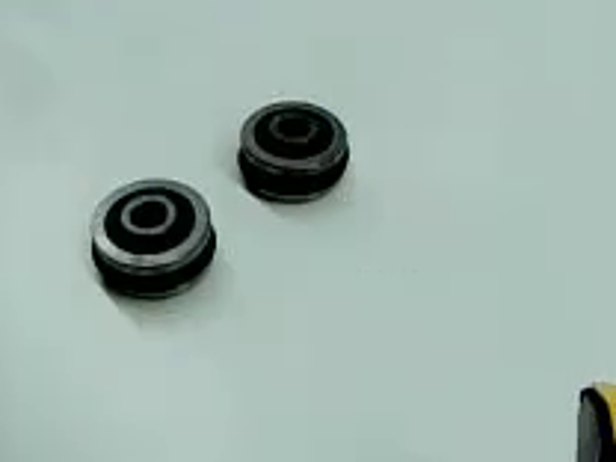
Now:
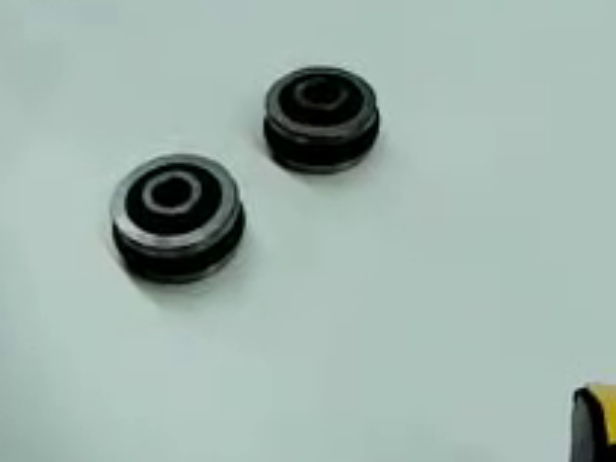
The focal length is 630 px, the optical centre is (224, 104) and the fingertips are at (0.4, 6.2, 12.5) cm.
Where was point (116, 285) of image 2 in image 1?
[94, 300]
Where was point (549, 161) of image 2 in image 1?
[514, 196]
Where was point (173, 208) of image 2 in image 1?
[149, 229]
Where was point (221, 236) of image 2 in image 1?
[194, 256]
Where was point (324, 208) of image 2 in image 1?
[296, 235]
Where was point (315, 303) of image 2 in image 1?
[283, 324]
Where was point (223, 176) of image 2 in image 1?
[197, 200]
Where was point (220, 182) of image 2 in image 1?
[194, 205]
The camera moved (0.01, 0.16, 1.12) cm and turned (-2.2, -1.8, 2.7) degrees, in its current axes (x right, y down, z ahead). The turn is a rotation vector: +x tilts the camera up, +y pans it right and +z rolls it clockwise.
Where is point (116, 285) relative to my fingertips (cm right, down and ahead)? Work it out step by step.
Match in image 1: (94, 300)
Lens distortion: small
Corrected for the turn = (94, 300) rotated by (2.2, 1.8, -2.7) degrees = (124, 278)
Parallax in x = 124 - 116 = 8 px, too small to triangulate
Depth ~ 19.7 cm
Right of the camera ~ -3.5 cm
Down from the camera ~ 5.9 cm
Offset = (right, down, depth) - fingertips = (-3.5, 5.9, 19.7) - (0.4, 6.2, 12.5) = (-3.9, -0.3, 7.2) cm
Between the fingers? no
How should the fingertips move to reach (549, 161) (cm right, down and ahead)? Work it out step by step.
Match in image 1: (514, 196)
Lens distortion: too large to triangulate
Depth ~ 21.9 cm
Right of the camera ~ 12.5 cm
Down from the camera ~ 2.2 cm
Offset = (right, down, depth) - fingertips = (12.5, 2.2, 21.9) - (0.4, 6.2, 12.5) = (12.1, -4.0, 9.4) cm
Between the fingers? no
